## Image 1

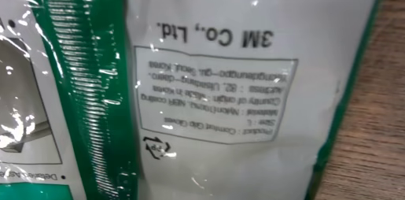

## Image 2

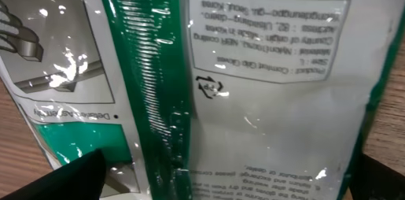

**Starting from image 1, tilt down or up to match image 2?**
down

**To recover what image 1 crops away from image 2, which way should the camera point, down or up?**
down

